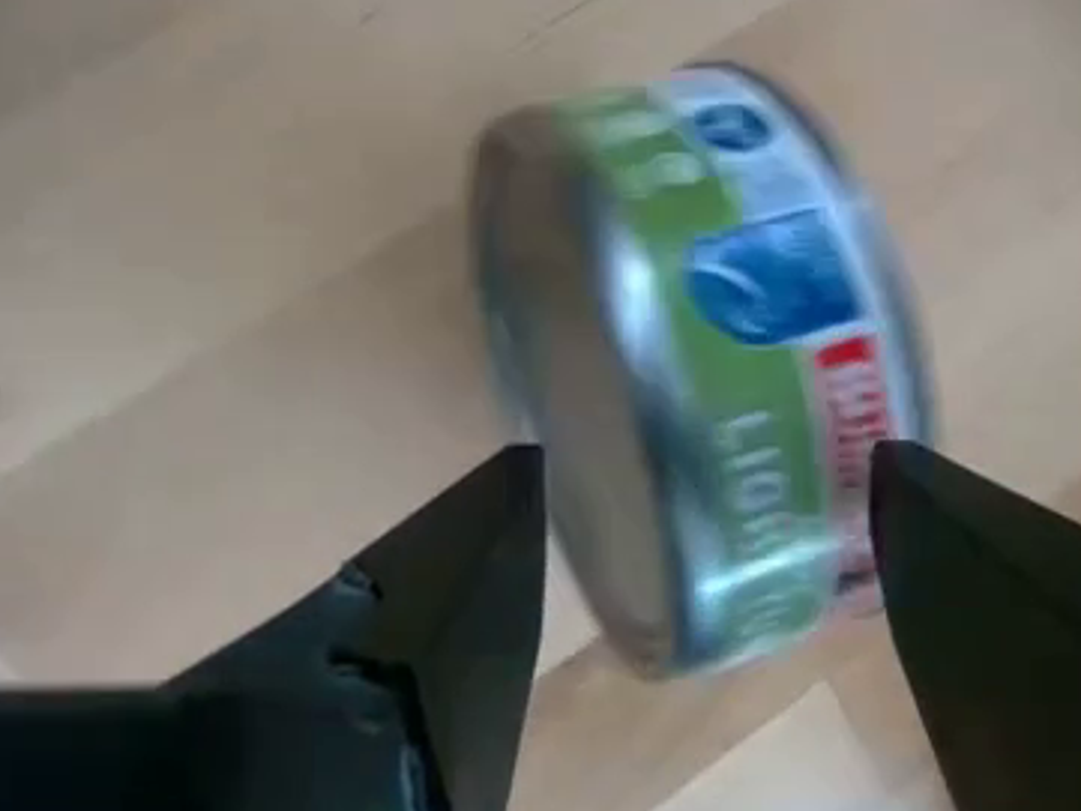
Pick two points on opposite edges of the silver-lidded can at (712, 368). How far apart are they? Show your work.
Real span ~ 7.7 cm
Edges: (620, 90), (802, 635)
Apparent span = sqrt((802 - 620)**2 + (635 - 90)**2) = 575 px
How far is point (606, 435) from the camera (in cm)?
12.9
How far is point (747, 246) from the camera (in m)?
0.115
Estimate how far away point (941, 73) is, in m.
0.204
